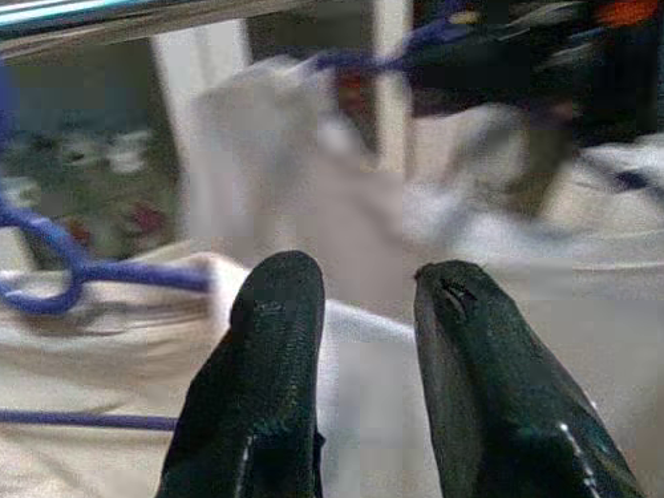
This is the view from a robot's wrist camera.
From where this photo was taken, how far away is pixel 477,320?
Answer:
Approximately 7.4cm.
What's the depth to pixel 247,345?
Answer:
Somewhere near 6.9cm.
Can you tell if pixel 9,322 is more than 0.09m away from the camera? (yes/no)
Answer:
yes
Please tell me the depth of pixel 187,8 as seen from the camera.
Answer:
17.4cm.
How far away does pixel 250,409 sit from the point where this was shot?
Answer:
It's about 6.1cm away.
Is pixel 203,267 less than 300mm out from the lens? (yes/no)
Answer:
yes
